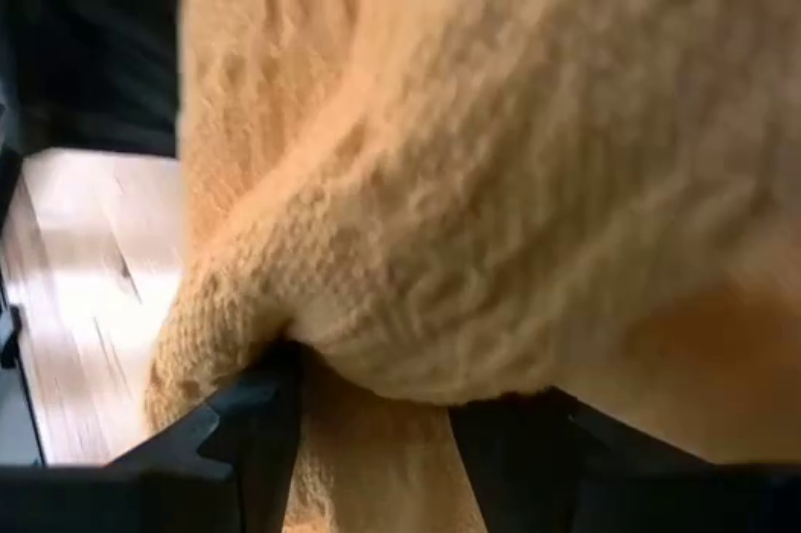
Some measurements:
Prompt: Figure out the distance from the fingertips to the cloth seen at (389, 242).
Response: 0.039 metres

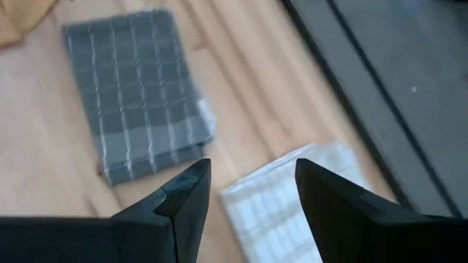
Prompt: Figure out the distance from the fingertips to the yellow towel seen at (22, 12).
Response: 0.439 metres

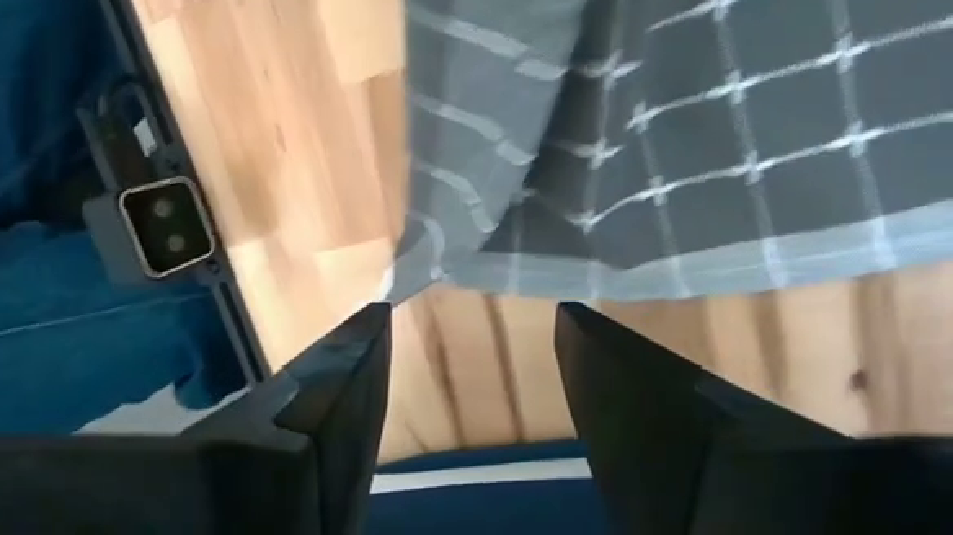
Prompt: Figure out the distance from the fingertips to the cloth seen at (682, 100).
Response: 0.136 metres

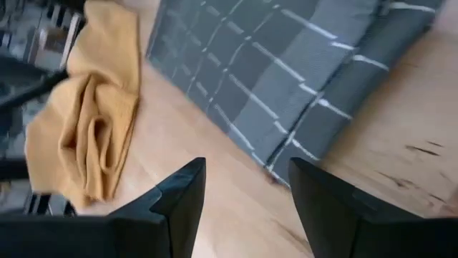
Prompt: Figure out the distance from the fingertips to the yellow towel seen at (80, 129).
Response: 0.321 metres

